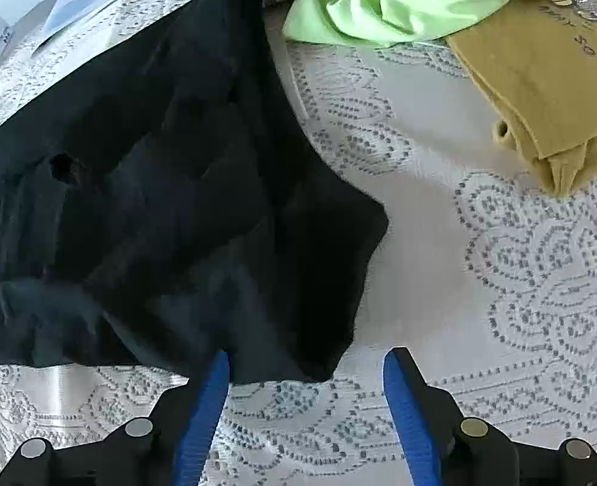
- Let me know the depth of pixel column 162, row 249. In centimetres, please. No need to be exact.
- About 17 centimetres.
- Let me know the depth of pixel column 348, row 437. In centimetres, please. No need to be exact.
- About 13 centimetres.
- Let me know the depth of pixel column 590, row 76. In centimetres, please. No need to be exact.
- About 13 centimetres.
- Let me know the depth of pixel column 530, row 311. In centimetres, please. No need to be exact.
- About 13 centimetres.
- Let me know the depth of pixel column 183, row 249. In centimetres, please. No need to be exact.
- About 17 centimetres.
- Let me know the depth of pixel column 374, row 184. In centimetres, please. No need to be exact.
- About 16 centimetres.
